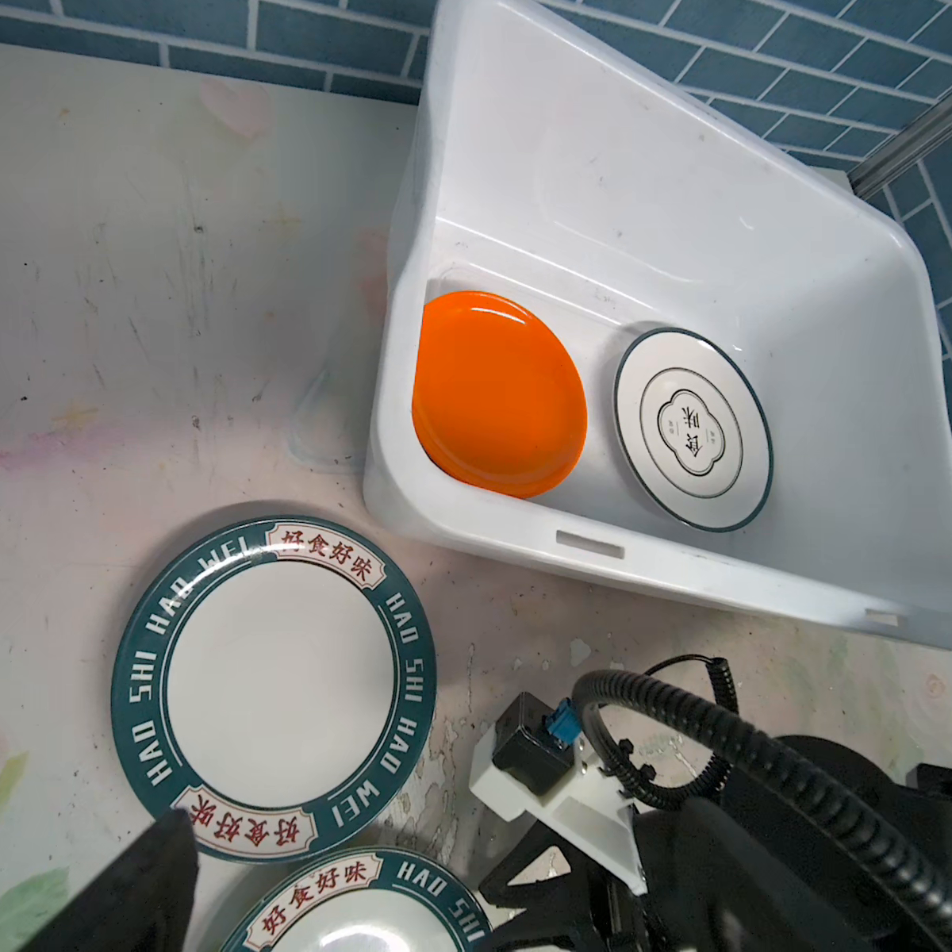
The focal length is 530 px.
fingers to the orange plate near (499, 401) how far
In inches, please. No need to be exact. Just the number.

13

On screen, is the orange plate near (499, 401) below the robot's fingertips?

no

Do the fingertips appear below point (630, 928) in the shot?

no

